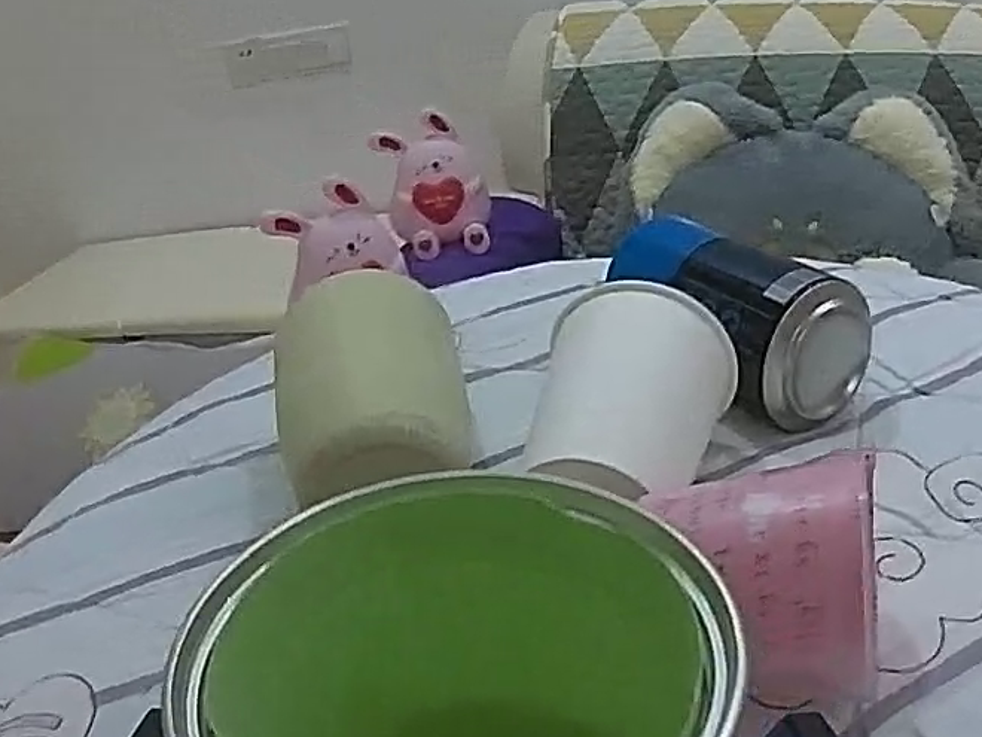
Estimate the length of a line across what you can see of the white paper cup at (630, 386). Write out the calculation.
Physical size ≈ 6.4 cm
Opposite edges: (548, 366), (725, 411)
Size in pixels = √((725 - 548)² + (411 - 366)²) = 183 px
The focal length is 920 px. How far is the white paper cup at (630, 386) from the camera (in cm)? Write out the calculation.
Distance from the camera = focal length × physical size / size in pixels = 920 × 6.4 / 183 = 32.2 cm
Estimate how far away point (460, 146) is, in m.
0.964
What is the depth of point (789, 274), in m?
0.334
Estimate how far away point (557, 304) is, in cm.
47.9
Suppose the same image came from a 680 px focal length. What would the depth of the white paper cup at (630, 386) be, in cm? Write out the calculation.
Distance from the camera = focal length × physical size / size in pixels = 680 × 6.4 / 183 = 23.8 cm
